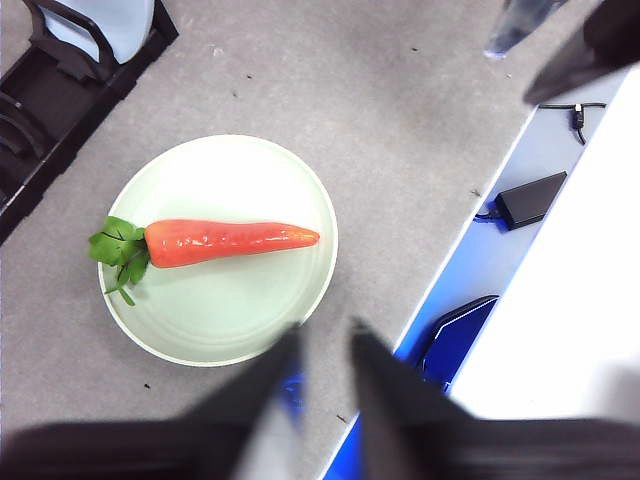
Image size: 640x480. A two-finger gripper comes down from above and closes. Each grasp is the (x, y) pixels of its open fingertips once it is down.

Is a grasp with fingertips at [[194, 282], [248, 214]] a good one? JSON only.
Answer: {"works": true}

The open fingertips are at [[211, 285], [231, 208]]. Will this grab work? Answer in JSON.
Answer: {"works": true}

